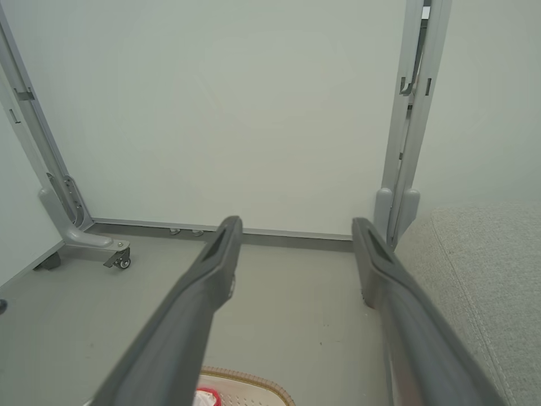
The point at column 367, row 269 lies at roughly 8.5 centimetres from the camera.
The point at column 30, row 139 sits 75.1 centimetres from the camera.
Measured from the camera, the farther of the point at column 337, row 370 and the point at column 62, row 248 is the point at column 62, row 248.
